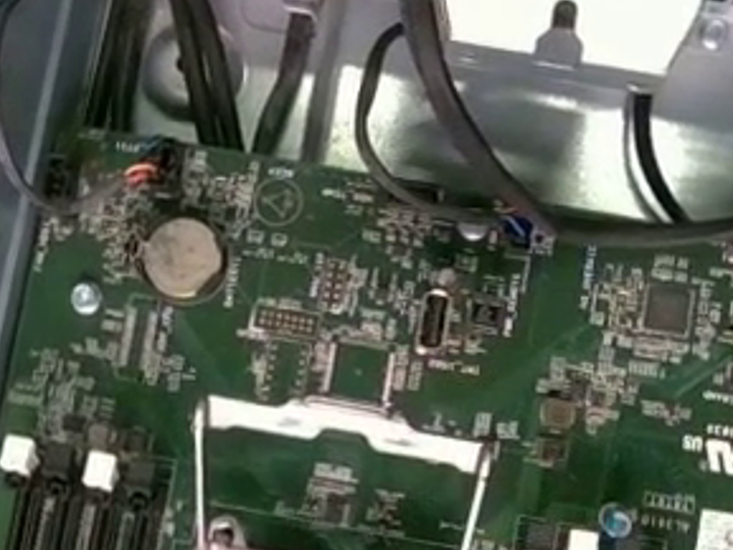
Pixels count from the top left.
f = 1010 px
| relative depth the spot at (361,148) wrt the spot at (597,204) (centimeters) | -6 |
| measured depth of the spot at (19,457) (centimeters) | 24 |
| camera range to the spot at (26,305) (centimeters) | 26 |
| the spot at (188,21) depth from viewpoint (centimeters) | 27 |
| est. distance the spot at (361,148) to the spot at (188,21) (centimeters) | 9 |
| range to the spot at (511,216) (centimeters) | 23 |
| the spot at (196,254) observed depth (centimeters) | 25 |
